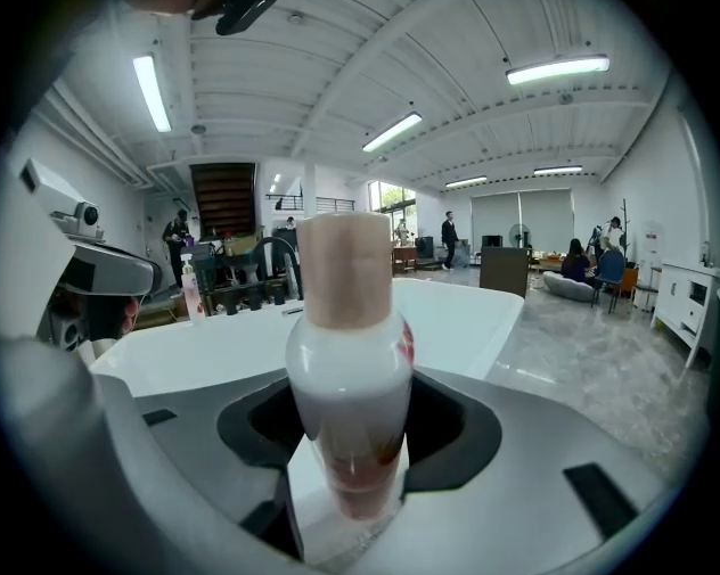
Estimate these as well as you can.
Relative to the camera, the spot at pixel (x=219, y=167) sits at a depth of 2.4 meters.
Between the spot at pixel (x=305, y=156) and the spot at pixel (x=219, y=167), the distance is 1.8 meters.
From the camera's viewpoint, the farther of the spot at pixel (x=264, y=236) and the spot at pixel (x=456, y=358) is the spot at pixel (x=264, y=236).
In the comparison between the spot at pixel (x=398, y=268) and the spot at pixel (x=309, y=134), the closer to the camera is the spot at pixel (x=309, y=134).
The camera is separated from the spot at pixel (x=488, y=358) by 0.3 meters.
In camera coordinates, the spot at pixel (x=305, y=156) has a depth of 2.8 meters.
